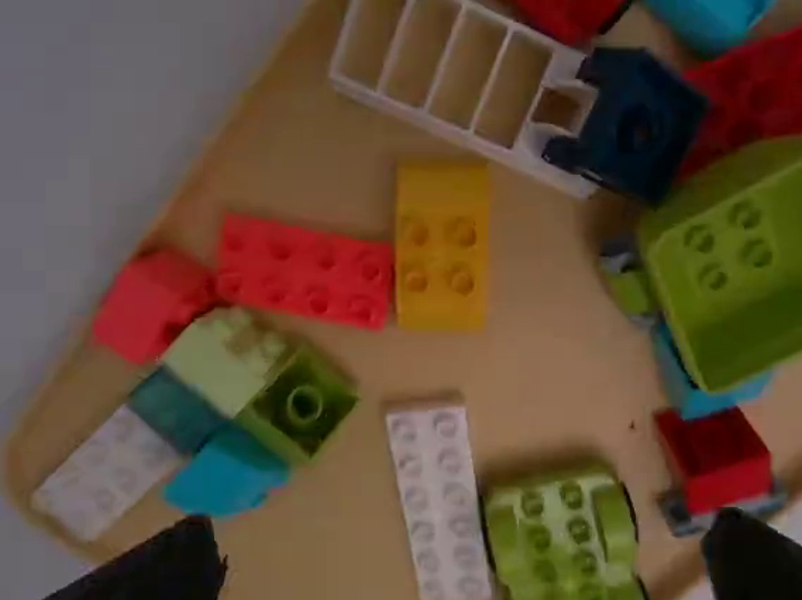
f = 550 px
How far the fingers are from the red block at pixel <306, 269>? Use cm.

13.5

In a straight line, how far is the yellow block at pixel <441, 247> from the fingertips? Use cm.

11.7

For alignment with the green tub-shaped block at pixel <761, 261>, is a left correction of the hand required?

No.

Camera view: the white block at pixel <439, 506> left or right of the gripper?

left

